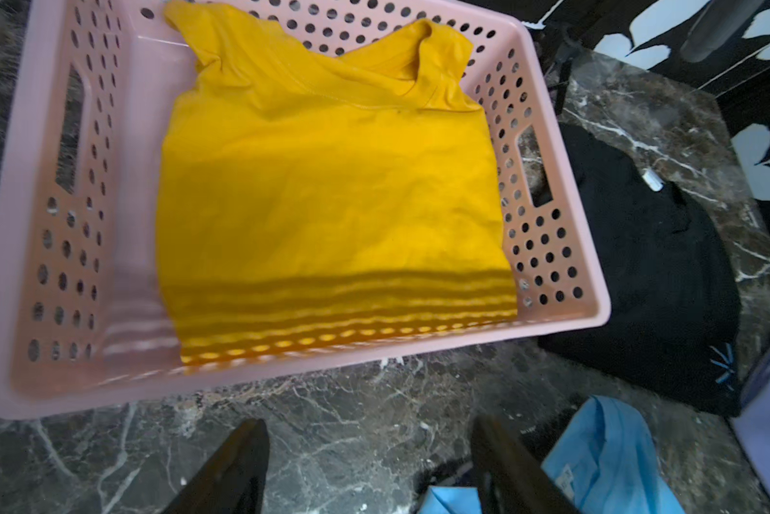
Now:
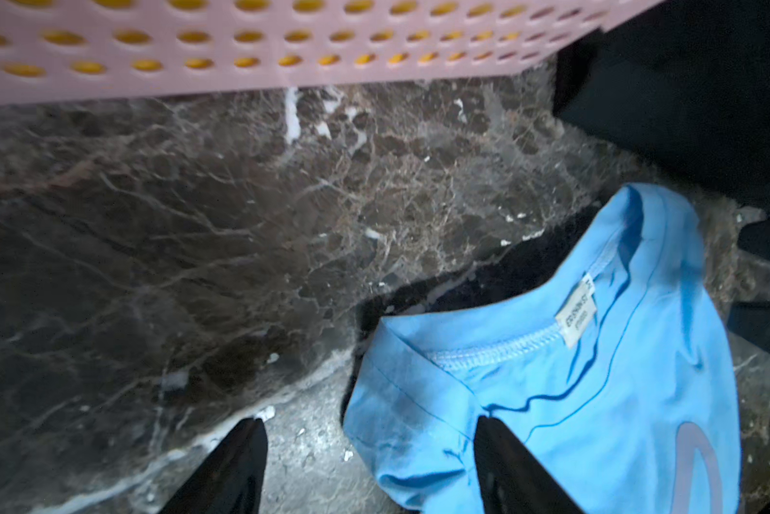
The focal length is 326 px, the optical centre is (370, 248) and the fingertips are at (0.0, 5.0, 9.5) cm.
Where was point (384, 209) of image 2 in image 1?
[431, 409]
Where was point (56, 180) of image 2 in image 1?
[275, 391]
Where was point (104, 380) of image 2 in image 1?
[278, 511]
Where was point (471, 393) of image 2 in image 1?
out of view
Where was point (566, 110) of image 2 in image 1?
[548, 342]
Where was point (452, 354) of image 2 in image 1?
out of view
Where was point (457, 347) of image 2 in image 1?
out of view
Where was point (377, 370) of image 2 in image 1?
out of view
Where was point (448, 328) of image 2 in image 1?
[470, 499]
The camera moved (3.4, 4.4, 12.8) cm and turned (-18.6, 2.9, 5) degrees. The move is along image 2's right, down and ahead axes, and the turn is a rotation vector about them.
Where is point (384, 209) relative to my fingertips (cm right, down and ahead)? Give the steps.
Match in image 1: (431, 409)
Lens distortion: small, but non-square pixels can throw off triangulation
Depth ≈ 15.4 cm
Right of the camera ≈ 0.6 cm
Down from the camera ≈ -1.7 cm
Offset = (right, down, depth) - fingertips = (0.6, -1.7, 15.4) - (0.0, 5.0, 9.5) = (0.6, -6.7, 5.9) cm
Would the fingertips close on that exact spot? no
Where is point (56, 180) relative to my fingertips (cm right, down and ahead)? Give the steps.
Match in image 1: (275, 391)
Lens distortion: small
Corrected for the turn = (275, 391) rotated by (18.6, -2.9, -5) degrees = (273, 286)
Shift in x = 273 - 56 = 217 px
Pixels from centre = 273 - 370 = -97 px
Depth = (focal length · move right - pixels from centre · move ahead) / shift = (326 · 3.4 - (-97) · 12.8) / 217 = (1108.4 - (-1241.6)) / 217 = 2350 / 217 = 10.8 cm
Right of the camera ≈ -10.4 cm
Down from the camera ≈ -2.1 cm
Offset = (right, down, depth) - fingertips = (-10.4, -2.1, 10.8) - (0.0, 5.0, 9.5) = (-10.4, -7.1, 1.3) cm
Would the fingertips close on that exact spot? no
